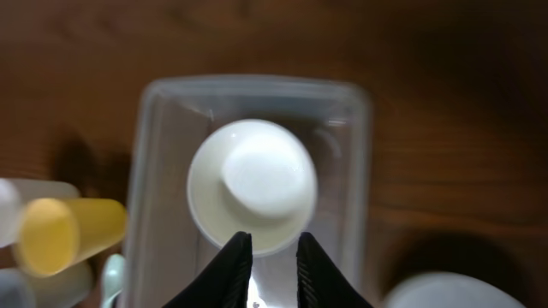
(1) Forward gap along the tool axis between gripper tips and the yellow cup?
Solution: 5.4 inches
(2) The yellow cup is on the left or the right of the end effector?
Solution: left
